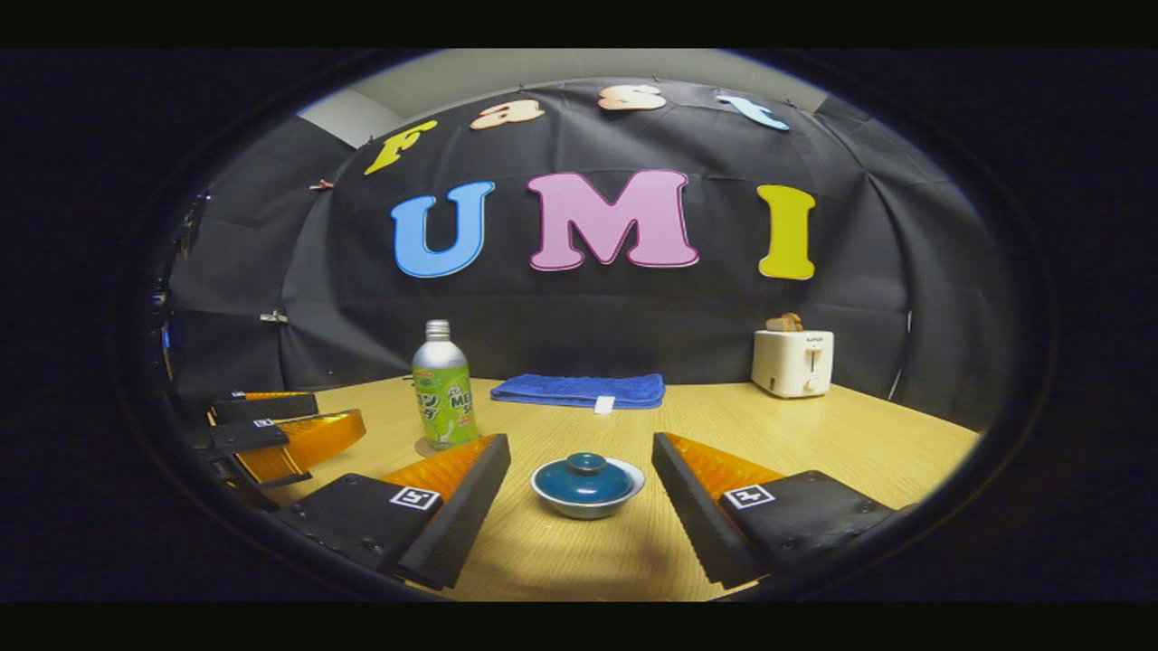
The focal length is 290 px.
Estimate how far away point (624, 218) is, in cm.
59.1
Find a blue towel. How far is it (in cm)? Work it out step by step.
Position in the image: (540, 390)
Endpoints: (491, 392), (664, 390)
Span in pixels = sqrt((664 - 491)**2 + (392 - 390)**2) = 173 px
Real span ~ 36.8 cm
Distance = focal length * real span / span in pixels = 290 * 36.8 / 173 = 61.7 cm
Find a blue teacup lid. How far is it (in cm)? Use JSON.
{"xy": [581, 480], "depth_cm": 18.1}
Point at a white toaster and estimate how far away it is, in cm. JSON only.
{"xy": [793, 353], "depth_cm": 44.2}
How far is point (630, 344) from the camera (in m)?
0.670
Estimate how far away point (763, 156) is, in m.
0.491
